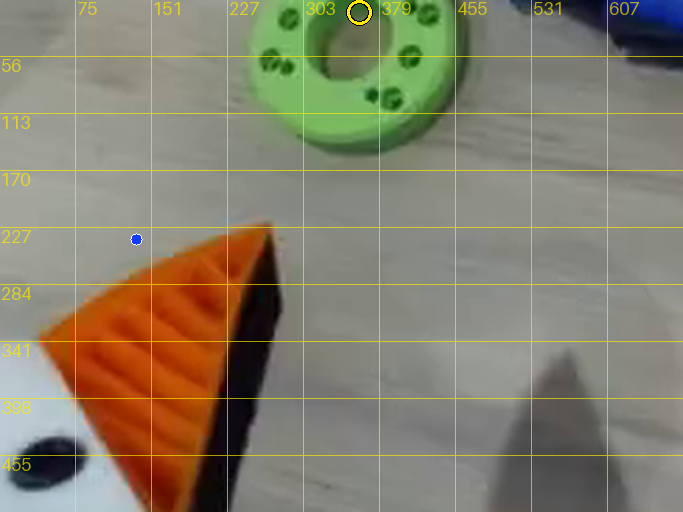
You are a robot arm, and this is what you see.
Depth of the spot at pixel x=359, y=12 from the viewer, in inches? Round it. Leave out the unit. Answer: 17
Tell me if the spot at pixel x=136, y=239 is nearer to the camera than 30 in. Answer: Yes
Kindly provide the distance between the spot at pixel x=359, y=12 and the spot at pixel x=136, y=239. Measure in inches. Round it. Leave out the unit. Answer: 5
